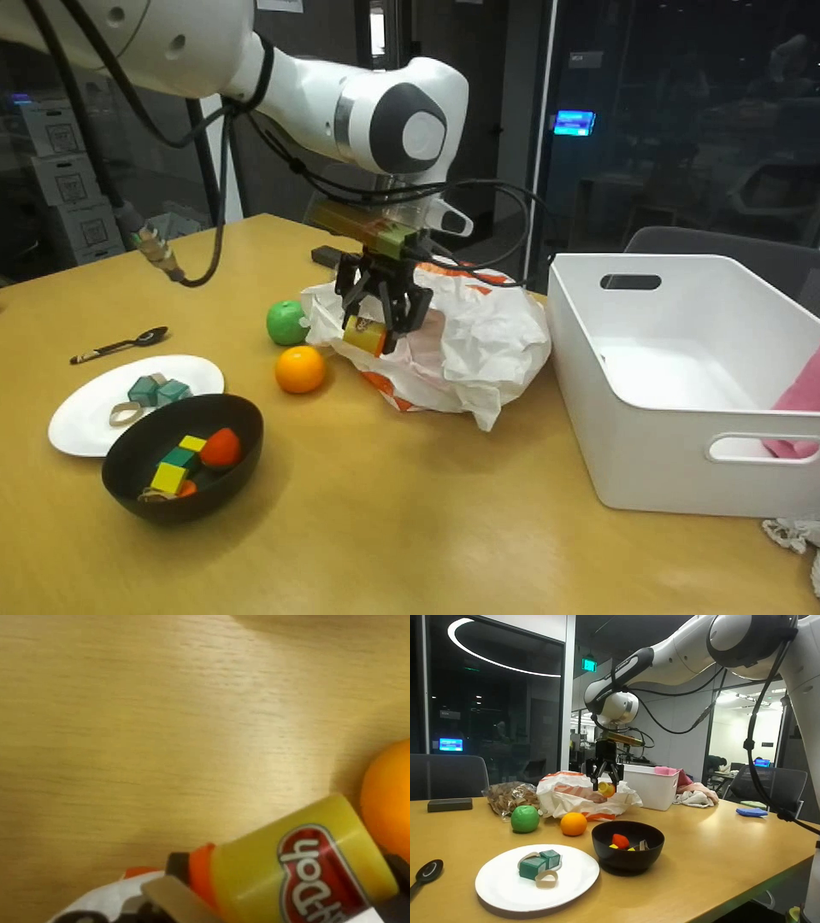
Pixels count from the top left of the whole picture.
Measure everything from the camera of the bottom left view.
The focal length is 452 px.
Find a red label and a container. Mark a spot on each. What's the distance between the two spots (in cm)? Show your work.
Red label: pixel (321, 881), depth ≈ 13.4 cm
Container: pixel (292, 876), depth ≈ 13.6 cm
Offset across the image ≈ 0.8 cm
Depth offset = 13.6 - 13.4 = 0.2 cm
Straight-line distance = sqrt(offset across the image^2 + depth offset^2) = sqrt(0.8^2 + 0.2^2) = 0.8 cm
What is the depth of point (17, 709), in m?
0.257
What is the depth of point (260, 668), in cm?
27.6
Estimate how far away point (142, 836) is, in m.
0.269
